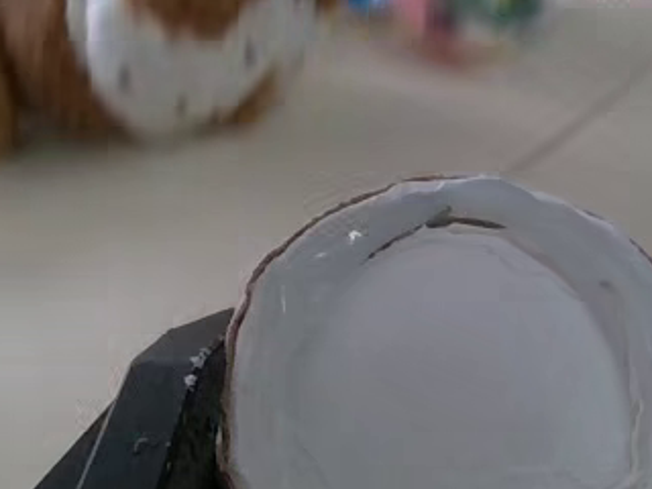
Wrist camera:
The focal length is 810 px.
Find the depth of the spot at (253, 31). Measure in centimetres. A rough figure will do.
Roughly 41 cm.

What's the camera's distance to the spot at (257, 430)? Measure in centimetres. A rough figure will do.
Roughly 7 cm.

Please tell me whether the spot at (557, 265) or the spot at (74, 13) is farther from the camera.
The spot at (74, 13).

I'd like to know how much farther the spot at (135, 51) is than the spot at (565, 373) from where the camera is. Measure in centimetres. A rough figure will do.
Roughly 31 cm.

